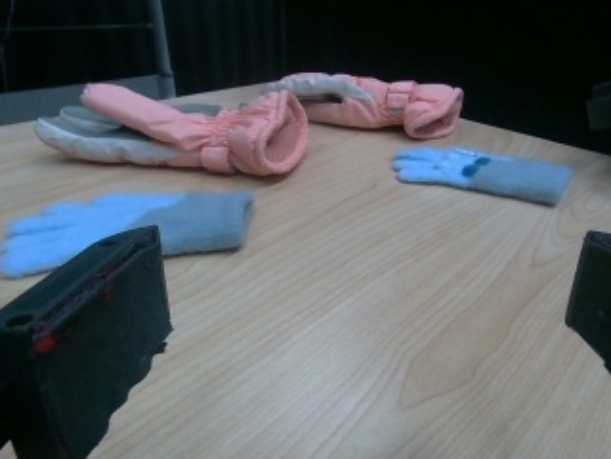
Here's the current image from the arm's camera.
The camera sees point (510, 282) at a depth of 21 cm.
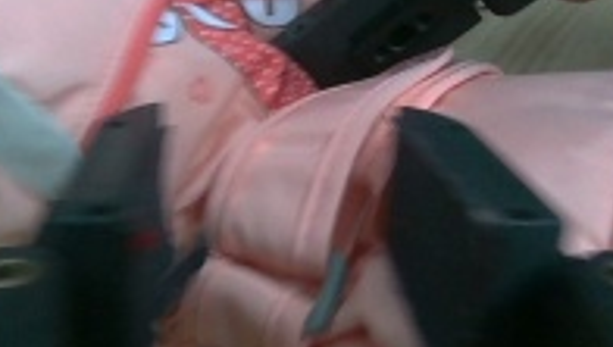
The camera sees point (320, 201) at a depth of 10 cm.
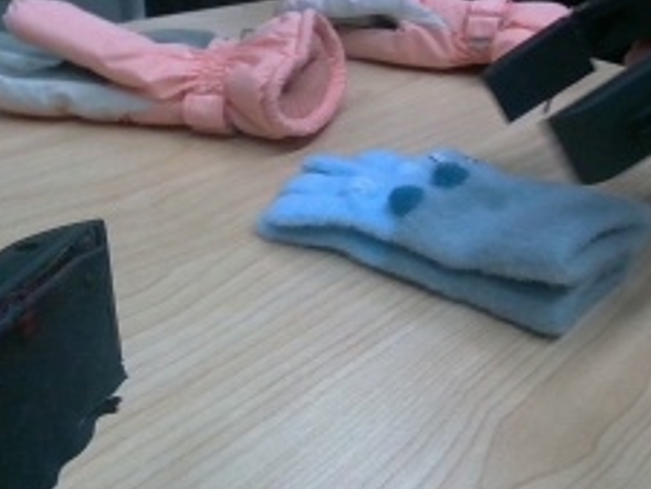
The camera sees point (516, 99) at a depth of 23 cm.
